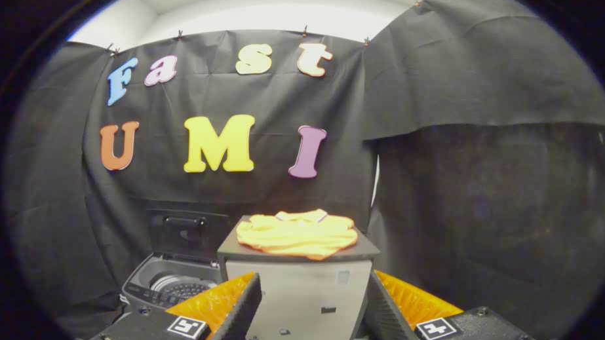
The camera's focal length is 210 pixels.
closest to lens, the small top-loading washing machine at [173, 282] or the clothes at [297, 234]: clothes
spatial distance the small top-loading washing machine at [173, 282] to the clothes at [297, 234] (cm): 63.3
point [185, 178] distance from lens (cm): 95.3
distance between point [240, 46] and the grey cabinet at [304, 314] (cm): 138.4
point [415, 240] observed depth (cm): 68.5
